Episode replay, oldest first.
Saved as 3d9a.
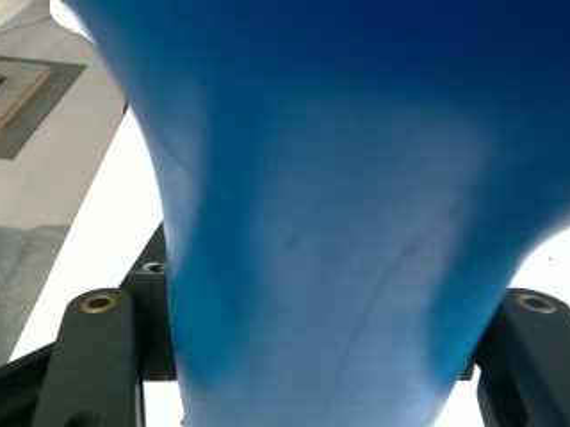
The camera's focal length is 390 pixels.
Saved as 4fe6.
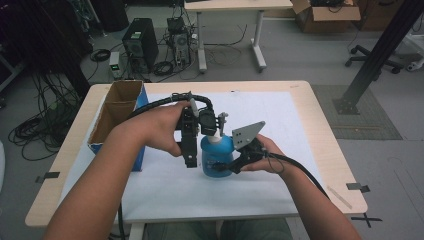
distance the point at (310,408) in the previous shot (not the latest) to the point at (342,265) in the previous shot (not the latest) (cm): 3.6
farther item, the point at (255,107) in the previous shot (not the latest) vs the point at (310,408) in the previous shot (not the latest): point at (310,408) in the previous shot (not the latest)
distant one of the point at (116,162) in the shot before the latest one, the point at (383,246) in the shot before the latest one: point at (116,162) in the shot before the latest one
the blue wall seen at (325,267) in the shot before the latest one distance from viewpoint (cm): 5.5
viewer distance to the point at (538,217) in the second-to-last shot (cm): 5.2
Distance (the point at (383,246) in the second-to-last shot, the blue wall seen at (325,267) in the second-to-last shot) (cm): 0.8
